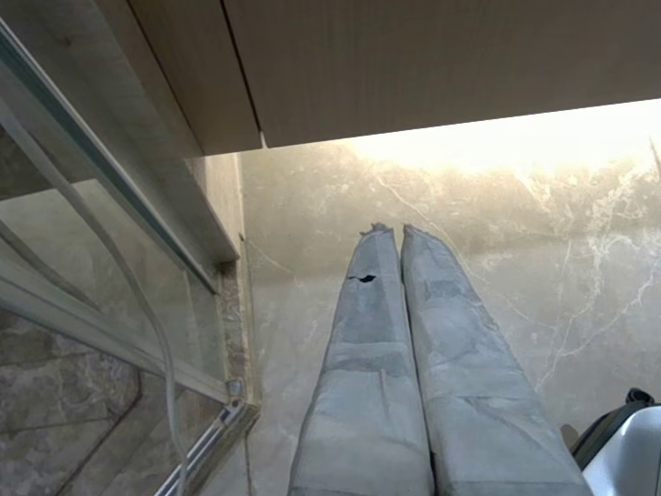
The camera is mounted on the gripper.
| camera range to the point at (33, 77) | 11 inches. |
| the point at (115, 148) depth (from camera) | 15 inches. |
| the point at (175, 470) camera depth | 23 inches. |
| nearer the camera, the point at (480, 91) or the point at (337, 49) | The point at (337, 49). |
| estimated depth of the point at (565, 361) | 26 inches. |
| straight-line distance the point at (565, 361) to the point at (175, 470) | 18 inches. |
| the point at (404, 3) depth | 16 inches. |
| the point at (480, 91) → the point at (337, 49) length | 6 inches. |
